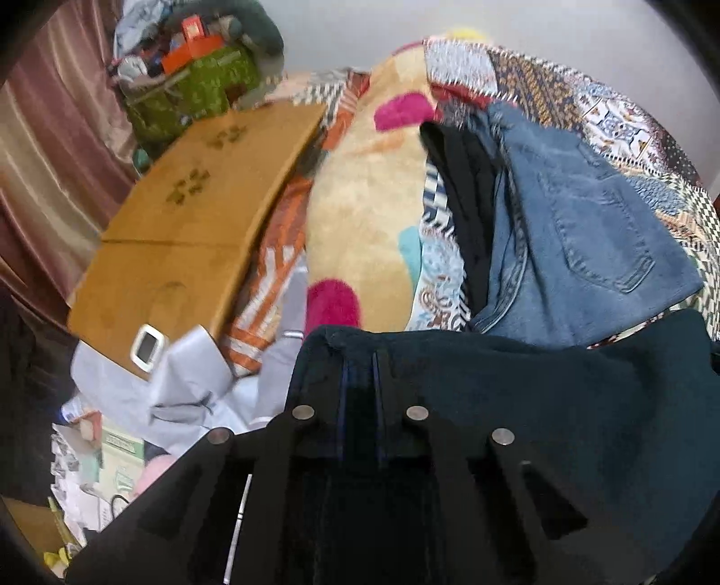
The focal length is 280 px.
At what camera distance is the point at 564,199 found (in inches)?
8.34

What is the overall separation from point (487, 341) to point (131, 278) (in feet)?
1.285

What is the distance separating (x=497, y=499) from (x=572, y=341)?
0.169 m

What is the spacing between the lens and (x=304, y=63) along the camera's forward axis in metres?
0.997

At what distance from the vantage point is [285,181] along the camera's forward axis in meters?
0.336

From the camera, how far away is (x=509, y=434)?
0.065 m

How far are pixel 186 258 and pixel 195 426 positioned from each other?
0.183m

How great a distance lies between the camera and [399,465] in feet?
0.213

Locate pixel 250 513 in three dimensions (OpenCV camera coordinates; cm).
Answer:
(-2.3, 4.7, 4.1)

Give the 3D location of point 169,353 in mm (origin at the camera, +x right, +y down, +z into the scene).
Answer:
(-159, 52, 185)

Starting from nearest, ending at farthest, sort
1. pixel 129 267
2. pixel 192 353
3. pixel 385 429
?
1. pixel 385 429
2. pixel 192 353
3. pixel 129 267

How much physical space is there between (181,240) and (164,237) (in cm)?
4.0

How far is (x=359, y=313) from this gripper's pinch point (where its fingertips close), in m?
0.057

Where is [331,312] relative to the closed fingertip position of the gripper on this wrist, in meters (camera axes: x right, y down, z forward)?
(-0.021, -0.020, 0.061)

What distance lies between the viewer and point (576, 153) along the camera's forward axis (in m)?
0.243

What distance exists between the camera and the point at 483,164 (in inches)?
10.15

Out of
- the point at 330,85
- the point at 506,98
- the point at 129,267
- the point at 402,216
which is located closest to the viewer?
the point at 402,216

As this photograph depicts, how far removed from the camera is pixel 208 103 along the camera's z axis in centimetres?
80.3

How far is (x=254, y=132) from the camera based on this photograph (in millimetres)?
395

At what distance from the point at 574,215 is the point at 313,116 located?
42.1 centimetres

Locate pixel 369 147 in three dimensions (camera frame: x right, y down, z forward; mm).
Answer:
(10, -177, 312)

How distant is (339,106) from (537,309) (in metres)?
0.583

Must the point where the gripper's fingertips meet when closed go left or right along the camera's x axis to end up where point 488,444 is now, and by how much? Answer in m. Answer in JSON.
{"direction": "right", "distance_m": 0.036}

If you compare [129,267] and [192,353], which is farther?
[129,267]

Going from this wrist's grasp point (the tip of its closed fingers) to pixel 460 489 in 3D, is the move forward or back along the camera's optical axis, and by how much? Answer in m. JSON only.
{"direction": "back", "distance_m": 0.082}

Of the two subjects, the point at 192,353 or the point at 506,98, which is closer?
the point at 192,353
